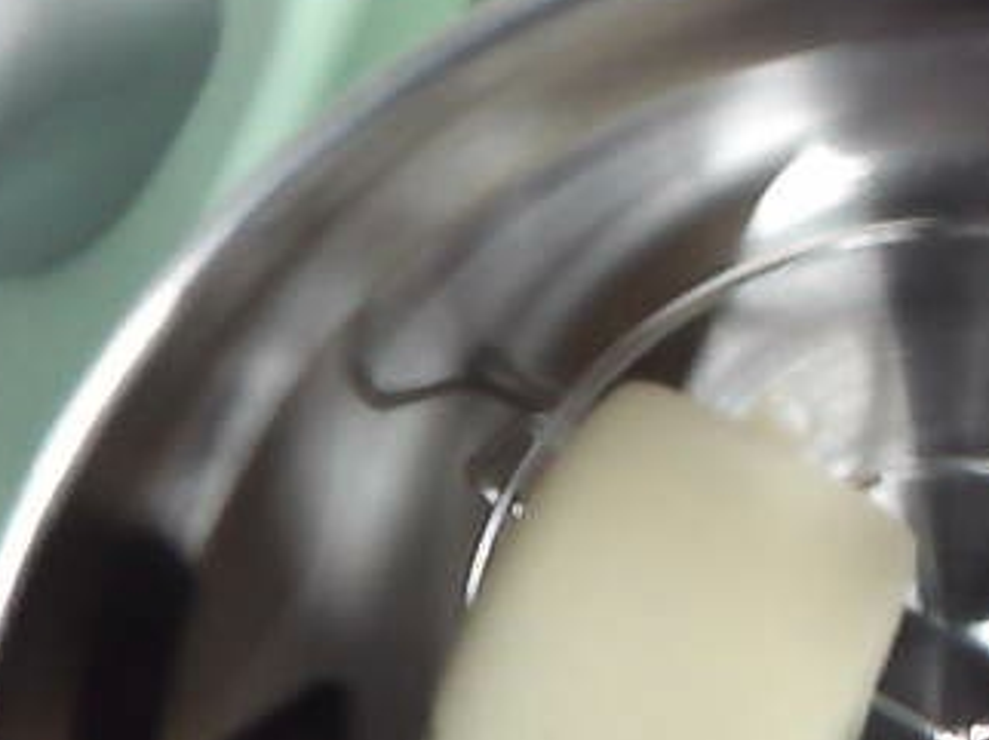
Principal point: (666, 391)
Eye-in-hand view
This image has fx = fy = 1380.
> How many inches is the smooth cream bun from the camera along each axis? The axes are x right, y down, z forward; give signed x, y, z.
(0.0, 0.6, 4.2)
